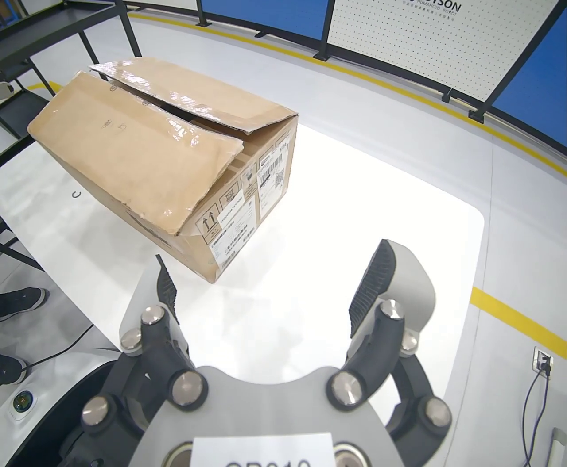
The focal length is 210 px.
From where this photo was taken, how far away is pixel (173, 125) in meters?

0.24 metres

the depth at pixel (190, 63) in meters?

1.81 metres

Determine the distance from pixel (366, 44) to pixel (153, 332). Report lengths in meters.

2.56 metres

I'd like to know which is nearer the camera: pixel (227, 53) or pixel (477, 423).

pixel (477, 423)

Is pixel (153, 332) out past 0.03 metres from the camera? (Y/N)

Y

